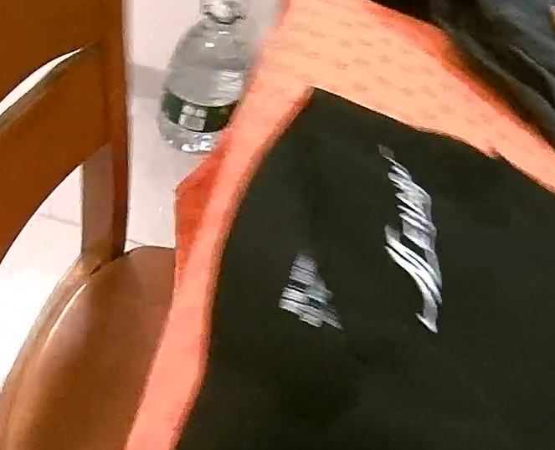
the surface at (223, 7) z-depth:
1.250 meters.
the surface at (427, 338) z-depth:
0.249 meters.
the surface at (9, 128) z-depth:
0.418 meters.
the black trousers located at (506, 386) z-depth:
0.251 meters.
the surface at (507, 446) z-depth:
0.225 meters.
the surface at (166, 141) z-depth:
1.425 meters.
